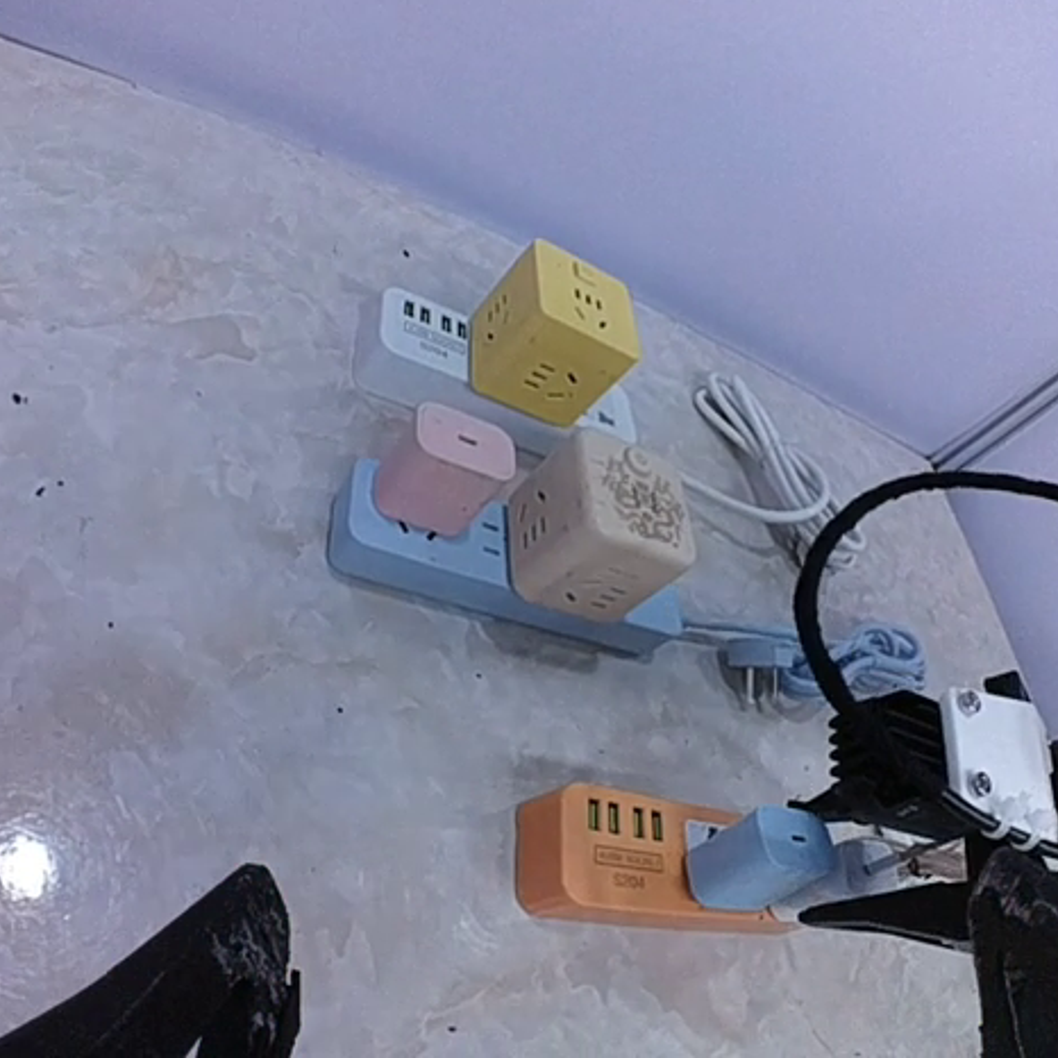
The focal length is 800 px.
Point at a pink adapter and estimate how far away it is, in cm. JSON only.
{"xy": [450, 462], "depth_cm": 28.8}
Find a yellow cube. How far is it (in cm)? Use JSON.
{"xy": [557, 341], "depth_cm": 35.7}
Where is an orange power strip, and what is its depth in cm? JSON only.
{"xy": [602, 852], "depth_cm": 28.1}
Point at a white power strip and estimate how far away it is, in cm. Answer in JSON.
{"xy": [412, 359], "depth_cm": 36.6}
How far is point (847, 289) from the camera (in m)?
0.692
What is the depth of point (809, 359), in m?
0.762
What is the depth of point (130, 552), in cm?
25.4
